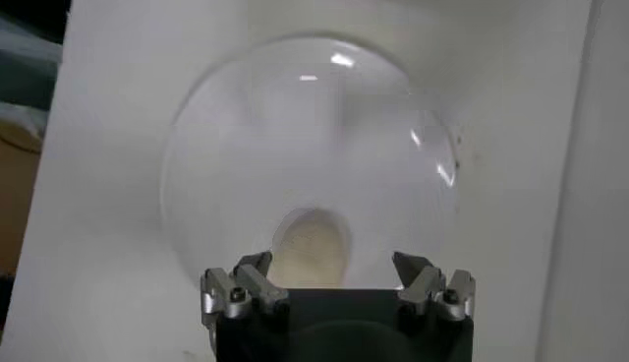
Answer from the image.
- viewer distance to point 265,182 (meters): 0.347
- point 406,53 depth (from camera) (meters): 0.371
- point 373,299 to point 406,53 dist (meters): 0.309
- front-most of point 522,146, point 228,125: point 228,125
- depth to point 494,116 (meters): 0.387
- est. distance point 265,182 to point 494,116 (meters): 0.284
